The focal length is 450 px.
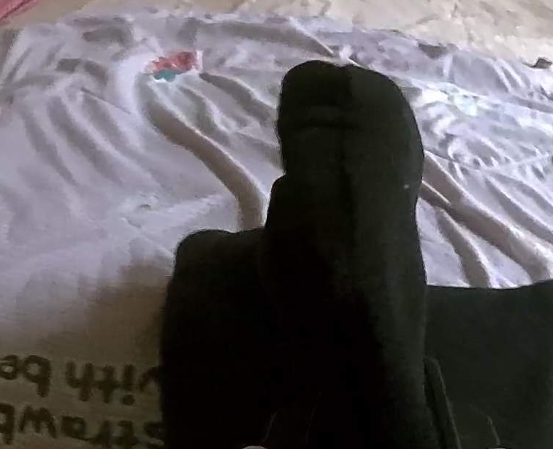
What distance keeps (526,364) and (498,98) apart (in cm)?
33.3

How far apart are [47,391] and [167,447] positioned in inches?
3.16

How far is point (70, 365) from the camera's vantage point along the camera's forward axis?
0.726ft

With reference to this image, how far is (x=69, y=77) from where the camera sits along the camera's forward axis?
391mm

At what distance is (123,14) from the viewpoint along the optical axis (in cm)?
51.2

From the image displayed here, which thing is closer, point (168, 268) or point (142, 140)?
point (168, 268)

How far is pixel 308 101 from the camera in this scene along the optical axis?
0.508 ft

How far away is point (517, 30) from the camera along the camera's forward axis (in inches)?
26.41

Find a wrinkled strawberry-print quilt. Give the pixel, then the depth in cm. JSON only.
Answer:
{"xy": [84, 239], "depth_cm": 27.8}

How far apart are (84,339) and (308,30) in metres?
0.412

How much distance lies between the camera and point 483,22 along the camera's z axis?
2.212 feet

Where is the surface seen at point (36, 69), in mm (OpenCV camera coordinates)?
(-286, -180, 449)

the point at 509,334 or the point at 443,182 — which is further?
the point at 443,182

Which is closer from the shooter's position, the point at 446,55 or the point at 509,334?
the point at 509,334

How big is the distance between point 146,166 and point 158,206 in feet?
0.156

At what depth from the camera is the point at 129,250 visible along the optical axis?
27.4cm

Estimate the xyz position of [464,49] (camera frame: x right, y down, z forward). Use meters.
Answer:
(0.212, -0.215, 0.474)

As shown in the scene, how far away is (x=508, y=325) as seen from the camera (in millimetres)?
226

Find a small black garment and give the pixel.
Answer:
(347, 239)
